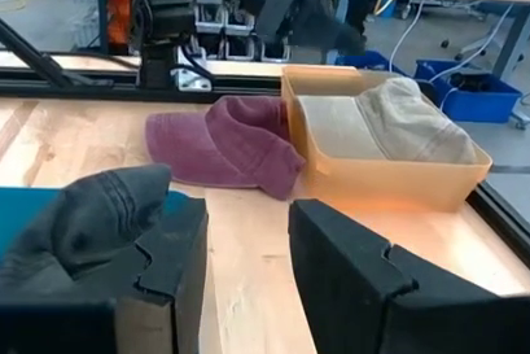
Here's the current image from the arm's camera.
- True or false: from the camera, it is false that the maroon hat at pixel column 223, row 147 is right of the beige hat at pixel column 381, row 125?
- true
- Does moving the beige hat at pixel column 381, row 125 to the image centre require increasing its x-coordinate?
- no
